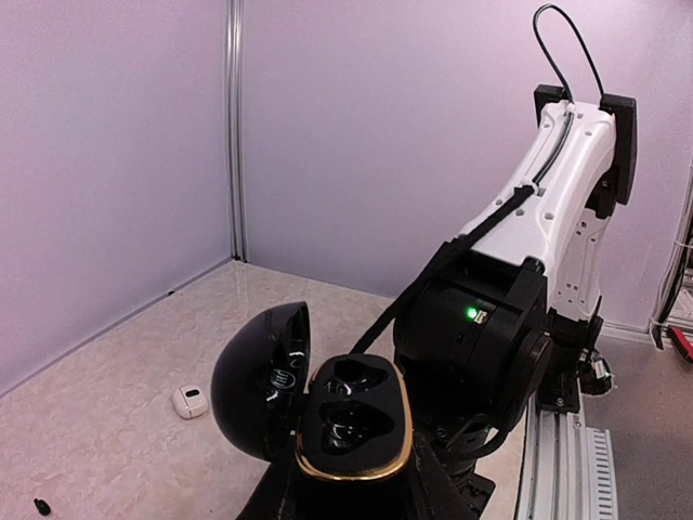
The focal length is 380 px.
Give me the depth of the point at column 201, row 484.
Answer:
35.4 cm
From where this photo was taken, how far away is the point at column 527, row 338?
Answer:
17.4 cm
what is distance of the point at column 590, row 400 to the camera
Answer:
47.5 cm
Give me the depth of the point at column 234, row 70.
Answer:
81.6 cm
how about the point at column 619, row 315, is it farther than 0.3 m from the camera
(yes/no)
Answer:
yes
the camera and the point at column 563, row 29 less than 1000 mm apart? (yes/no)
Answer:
yes
